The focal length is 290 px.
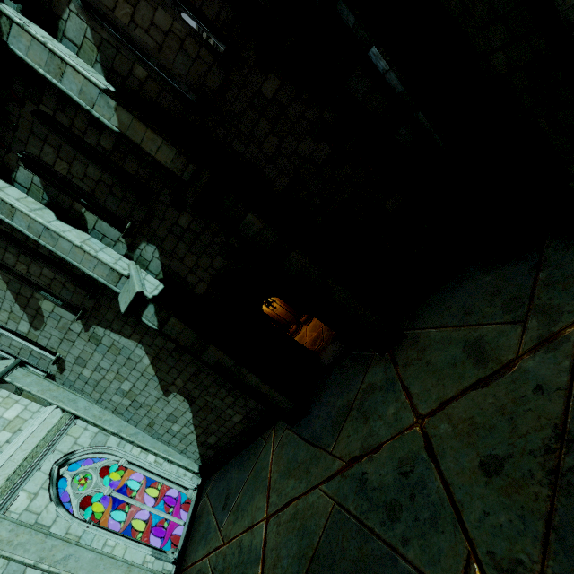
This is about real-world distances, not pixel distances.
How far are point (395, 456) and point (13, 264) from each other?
974 centimetres

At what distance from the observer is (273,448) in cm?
787

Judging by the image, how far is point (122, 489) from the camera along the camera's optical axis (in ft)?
29.1

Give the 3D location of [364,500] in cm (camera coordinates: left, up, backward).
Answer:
(-129, -355, -476)

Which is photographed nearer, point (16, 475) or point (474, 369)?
point (474, 369)

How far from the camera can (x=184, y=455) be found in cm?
998

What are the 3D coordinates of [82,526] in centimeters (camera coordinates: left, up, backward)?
(533, -624, -750)

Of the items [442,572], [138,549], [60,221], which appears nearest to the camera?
[442,572]

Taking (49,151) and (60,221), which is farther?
(60,221)

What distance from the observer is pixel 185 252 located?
271 inches

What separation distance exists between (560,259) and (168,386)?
9.61 meters

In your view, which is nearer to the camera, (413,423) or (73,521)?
(413,423)

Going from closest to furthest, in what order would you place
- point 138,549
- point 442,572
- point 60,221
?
point 442,572 < point 60,221 < point 138,549

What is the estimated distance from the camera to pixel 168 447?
9891 mm

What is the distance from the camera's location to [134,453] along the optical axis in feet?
30.6

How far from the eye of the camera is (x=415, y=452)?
4555mm

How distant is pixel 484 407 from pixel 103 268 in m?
7.92

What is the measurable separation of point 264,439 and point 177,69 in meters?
9.26

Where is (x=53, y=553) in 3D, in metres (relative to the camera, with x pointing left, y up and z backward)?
(5.39, -6.15, -6.62)

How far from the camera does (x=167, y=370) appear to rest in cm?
848

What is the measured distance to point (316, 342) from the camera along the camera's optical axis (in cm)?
944

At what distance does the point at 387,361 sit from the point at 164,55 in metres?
7.44

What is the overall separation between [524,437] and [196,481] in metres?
10.1
